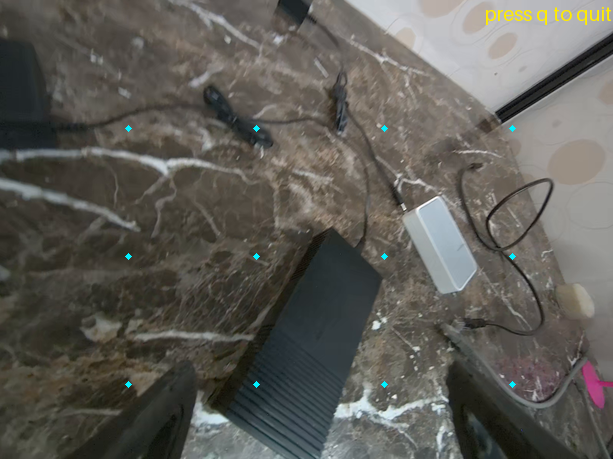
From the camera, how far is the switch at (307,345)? 0.172 m.
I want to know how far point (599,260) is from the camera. 0.546 m.
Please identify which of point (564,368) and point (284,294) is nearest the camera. Point (284,294).
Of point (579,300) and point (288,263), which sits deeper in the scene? Point (579,300).
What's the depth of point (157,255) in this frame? 0.170 m.
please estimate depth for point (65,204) 0.155 m.
